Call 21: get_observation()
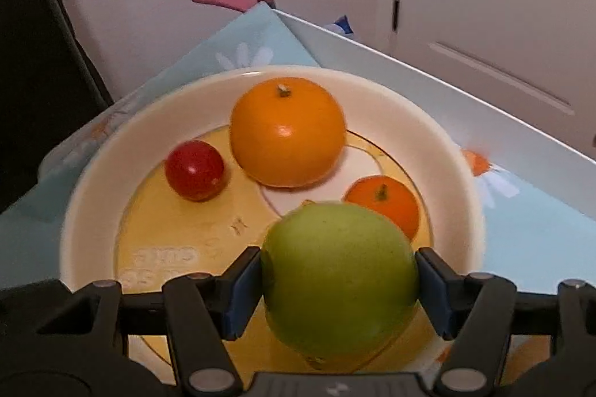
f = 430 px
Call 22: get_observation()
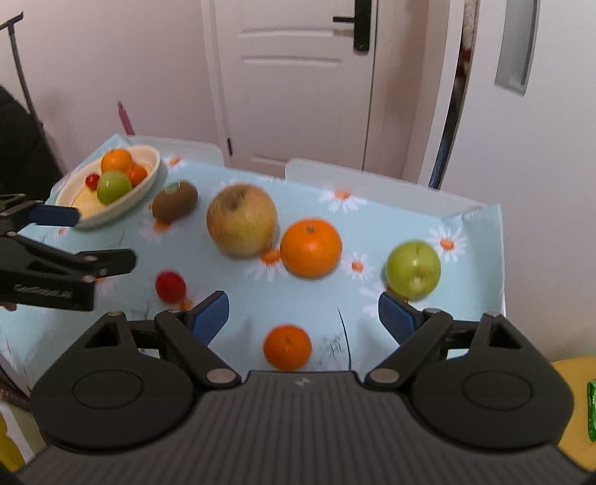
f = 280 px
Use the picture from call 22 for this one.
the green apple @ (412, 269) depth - 8.8 inches
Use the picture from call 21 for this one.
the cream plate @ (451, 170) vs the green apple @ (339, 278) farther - the cream plate
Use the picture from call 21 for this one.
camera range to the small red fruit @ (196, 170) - 8.2 inches
